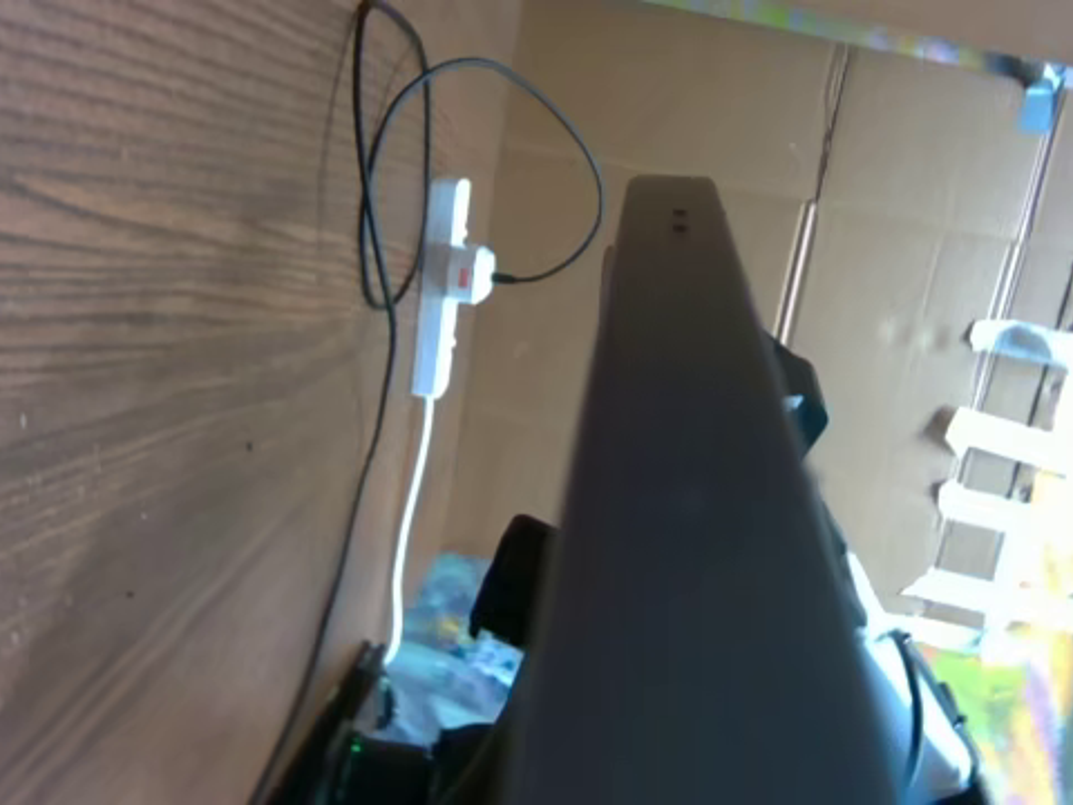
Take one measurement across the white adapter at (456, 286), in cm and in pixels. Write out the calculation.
True size ≈ 18.3 cm
Opposite edges: (450, 371), (464, 179)
Size in the image = √((464 - 450)² + (371 - 179)²) = 193 px
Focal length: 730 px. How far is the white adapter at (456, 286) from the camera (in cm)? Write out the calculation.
Depth = focal length · true size / size in the image = 730 · 18.3 / 193 = 69.2 cm
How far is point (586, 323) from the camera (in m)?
1.046
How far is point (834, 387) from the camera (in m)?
1.066
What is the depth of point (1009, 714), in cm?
117.4
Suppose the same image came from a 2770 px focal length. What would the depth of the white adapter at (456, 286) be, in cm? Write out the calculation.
Depth = focal length · true size / size in the image = 2770 · 18.3 / 193 = 262.6 cm
